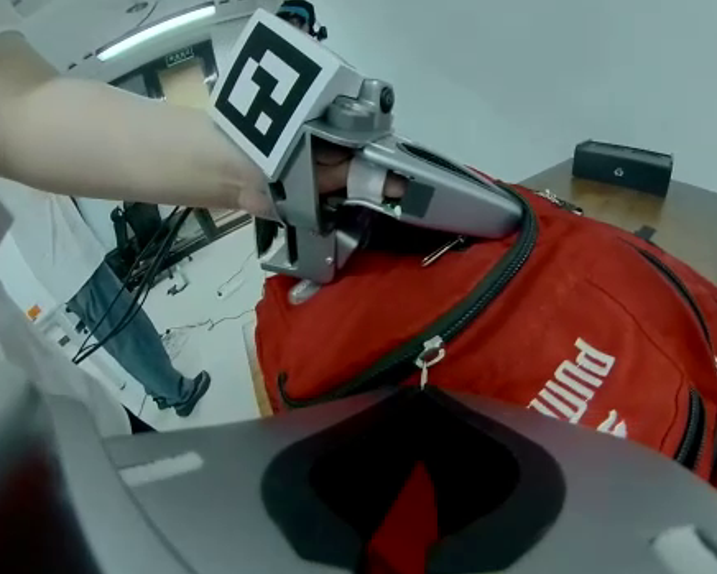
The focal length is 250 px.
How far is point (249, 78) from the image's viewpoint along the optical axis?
10.2 cm

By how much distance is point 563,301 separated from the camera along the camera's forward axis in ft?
0.327

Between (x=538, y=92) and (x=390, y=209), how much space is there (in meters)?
0.896

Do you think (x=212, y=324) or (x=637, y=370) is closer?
(x=637, y=370)

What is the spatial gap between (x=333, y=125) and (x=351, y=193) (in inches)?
1.50

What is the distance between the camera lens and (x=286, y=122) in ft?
0.348

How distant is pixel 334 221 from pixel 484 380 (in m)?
0.125

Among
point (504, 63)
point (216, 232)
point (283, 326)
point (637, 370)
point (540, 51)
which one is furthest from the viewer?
point (216, 232)

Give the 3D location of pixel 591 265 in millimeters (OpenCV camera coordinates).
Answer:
(127, -11, 99)

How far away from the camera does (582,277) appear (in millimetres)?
98

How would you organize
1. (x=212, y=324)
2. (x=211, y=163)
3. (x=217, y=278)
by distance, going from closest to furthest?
(x=211, y=163)
(x=212, y=324)
(x=217, y=278)

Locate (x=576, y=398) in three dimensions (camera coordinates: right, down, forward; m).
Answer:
(0.091, 0.052, 0.077)

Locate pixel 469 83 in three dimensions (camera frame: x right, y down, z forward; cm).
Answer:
(39.1, -81.2, 73.3)

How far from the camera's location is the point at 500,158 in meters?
0.811

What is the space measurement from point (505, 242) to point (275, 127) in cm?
14.3

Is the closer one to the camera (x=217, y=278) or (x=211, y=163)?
(x=211, y=163)

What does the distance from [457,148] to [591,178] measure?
27.88 inches

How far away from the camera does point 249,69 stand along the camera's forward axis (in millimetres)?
100

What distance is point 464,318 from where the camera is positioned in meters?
0.109

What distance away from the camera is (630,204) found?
0.927ft

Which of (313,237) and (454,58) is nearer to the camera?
(313,237)

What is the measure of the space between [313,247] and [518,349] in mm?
140

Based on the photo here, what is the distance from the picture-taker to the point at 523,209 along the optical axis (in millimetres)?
128
